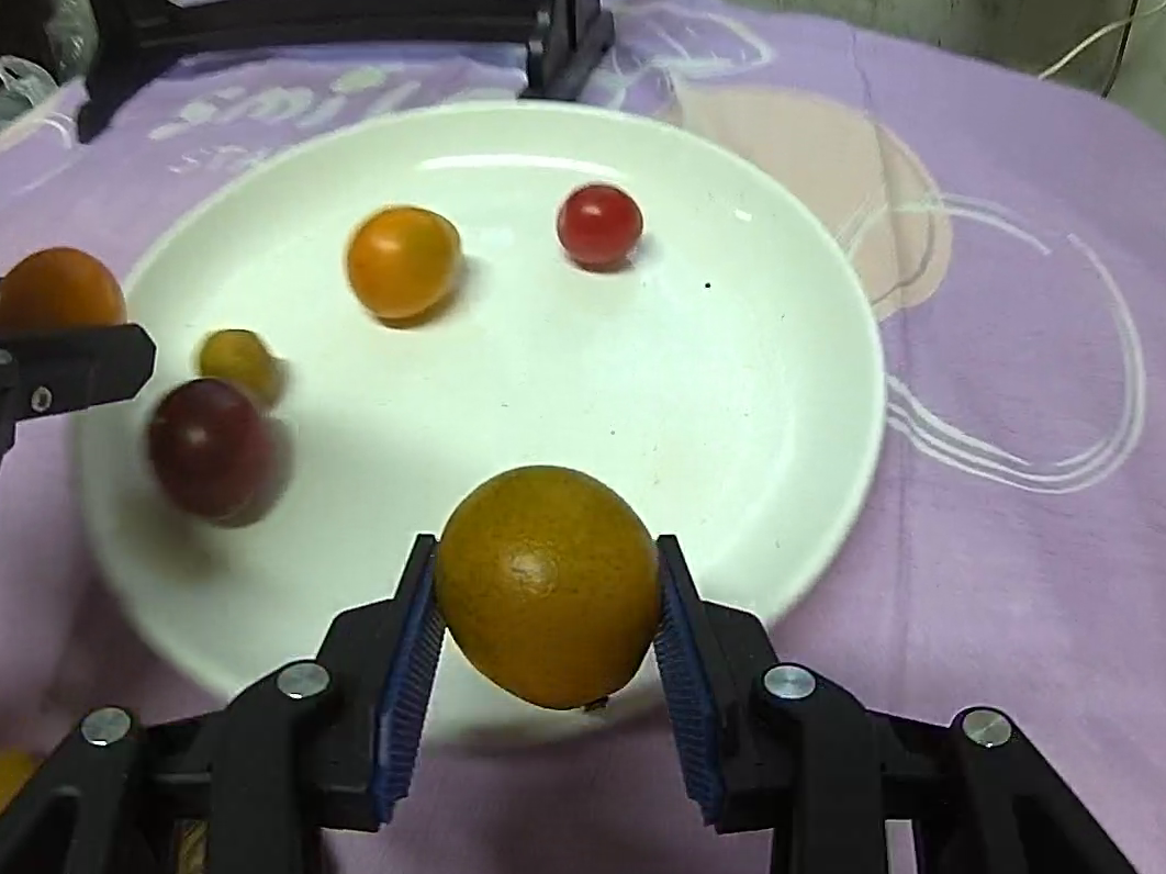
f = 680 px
If the robot picked up the small orange at (401, 261), it would carry it to the cherry tomato at (596, 221) by moving it to the right in the frame.
Since the small orange at (401, 261) won't move, the white plate at (712, 380) must go to the left in the image to meet it.
toward the cherry tomato at (596, 221), the camera-relative depth direction for the yellow-green fruit at (547, 593): farther
